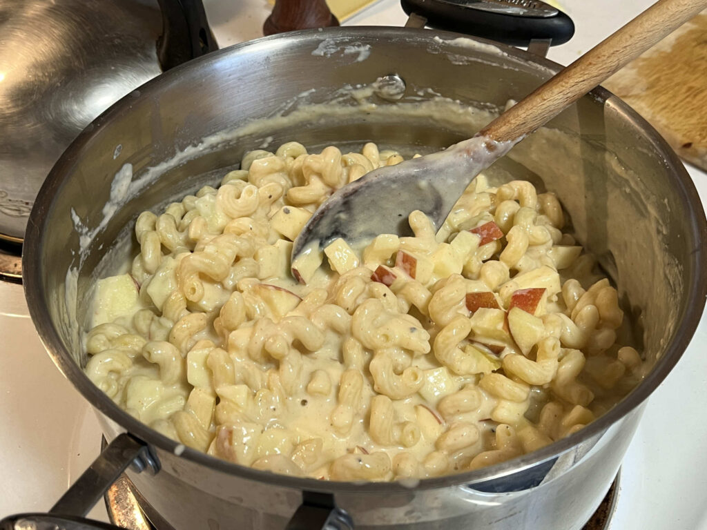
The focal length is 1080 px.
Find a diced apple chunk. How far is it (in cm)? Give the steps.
Position in the image: (115, 299)
Endpoints: (92, 324), (134, 280)
Size in pixels = sqrt((134 - 92)^2 + (324 - 280)^2) = 61 px
Actual size: about 2.3 cm
Distance from the camera = focal length * actual size / size in pixels = 1080 * 2.3 / 61 = 40.7 cm
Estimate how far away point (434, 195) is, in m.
0.409
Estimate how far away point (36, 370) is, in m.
0.409
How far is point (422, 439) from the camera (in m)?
0.368
